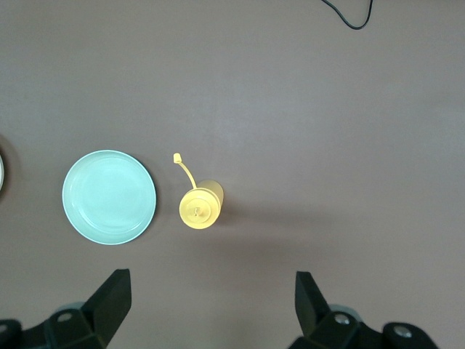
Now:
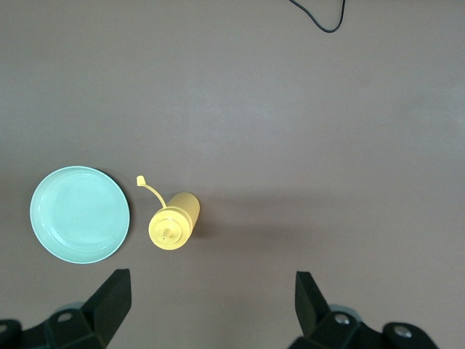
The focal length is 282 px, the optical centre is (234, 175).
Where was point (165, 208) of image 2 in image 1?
[195, 188]
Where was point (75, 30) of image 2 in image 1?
[113, 22]
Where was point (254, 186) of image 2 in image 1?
[277, 176]
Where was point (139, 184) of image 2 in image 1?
[175, 161]
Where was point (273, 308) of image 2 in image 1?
[291, 298]
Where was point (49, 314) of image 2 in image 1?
[74, 292]
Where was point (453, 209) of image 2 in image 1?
out of view
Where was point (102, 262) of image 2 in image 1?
[128, 244]
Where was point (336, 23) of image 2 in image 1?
[363, 20]
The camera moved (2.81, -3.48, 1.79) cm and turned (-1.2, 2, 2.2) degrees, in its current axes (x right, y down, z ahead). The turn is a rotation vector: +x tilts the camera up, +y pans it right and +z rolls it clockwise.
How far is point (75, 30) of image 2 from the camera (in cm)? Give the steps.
Same point in image 1: (113, 22)
Lens distortion: small
Without the rotation = (113, 22) rotated by (1.2, -2, -2.2) degrees = (94, 17)
Disparity in x = 94 - 75 = 19 px
Pixels from centre = 94 - 234 = -140 px
Depth = (focal length * move right - pixels from centre * move ahead) / disparity = (282 * 2.81 - (-140) * 1.79) / 19 = (792.42 - (-250.6)) / 19 = 1043.02 / 19 = 54.9 cm
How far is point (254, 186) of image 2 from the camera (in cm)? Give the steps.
Same point in image 1: (277, 176)
Lens distortion: small
Without the rotation = (277, 176) rotated by (1.2, -2, -2.2) degrees = (267, 169)
Disparity in y = 169 - 186 = -17 px
Pixels from centre = 169 - 175 = -6 px
Depth = (focal length * move down - pixels from centre * move ahead) / disparity = (282 * (-3.48) - (-6) * 1.79) / (-17) = (-981.36 - (-10.74)) / (-17) = -970.62 / (-17) = 57.1 cm
